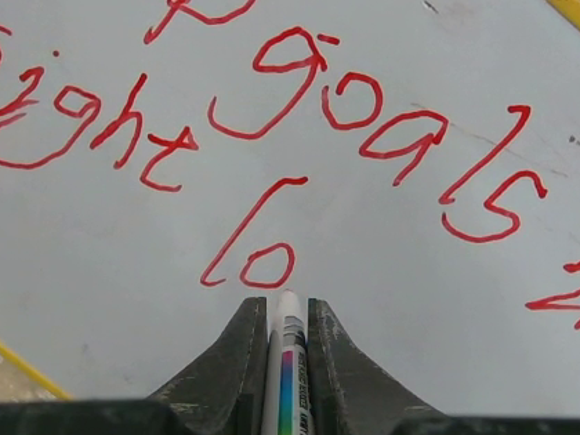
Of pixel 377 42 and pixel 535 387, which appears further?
pixel 535 387

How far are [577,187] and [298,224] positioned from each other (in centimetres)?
9.6

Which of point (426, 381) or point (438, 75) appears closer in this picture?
point (438, 75)

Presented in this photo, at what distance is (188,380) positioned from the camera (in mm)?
88

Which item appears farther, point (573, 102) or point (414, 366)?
point (414, 366)

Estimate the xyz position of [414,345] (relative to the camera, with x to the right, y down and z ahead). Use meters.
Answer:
(0.049, 0.050, 0.209)

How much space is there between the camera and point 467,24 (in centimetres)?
17.1

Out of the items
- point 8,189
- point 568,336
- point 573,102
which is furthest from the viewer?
point 8,189

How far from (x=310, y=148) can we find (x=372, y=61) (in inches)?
1.43

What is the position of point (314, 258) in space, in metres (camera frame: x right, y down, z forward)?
(0.009, 0.016, 0.208)

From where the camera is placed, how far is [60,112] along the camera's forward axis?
21.6 centimetres

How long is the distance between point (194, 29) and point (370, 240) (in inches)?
3.85

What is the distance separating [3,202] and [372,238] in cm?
16.0

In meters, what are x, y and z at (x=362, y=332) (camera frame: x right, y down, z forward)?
(0.029, 0.045, 0.213)

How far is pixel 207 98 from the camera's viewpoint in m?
0.20

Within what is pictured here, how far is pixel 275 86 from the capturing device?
0.19 m

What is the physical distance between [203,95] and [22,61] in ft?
0.25

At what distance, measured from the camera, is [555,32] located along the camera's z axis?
0.17 m

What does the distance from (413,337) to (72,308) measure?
15.2cm

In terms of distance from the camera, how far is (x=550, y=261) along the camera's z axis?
7.33 inches

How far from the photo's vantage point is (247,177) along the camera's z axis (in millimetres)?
205

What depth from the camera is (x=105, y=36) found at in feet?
0.66

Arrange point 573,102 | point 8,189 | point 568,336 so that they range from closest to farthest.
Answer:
point 573,102, point 568,336, point 8,189
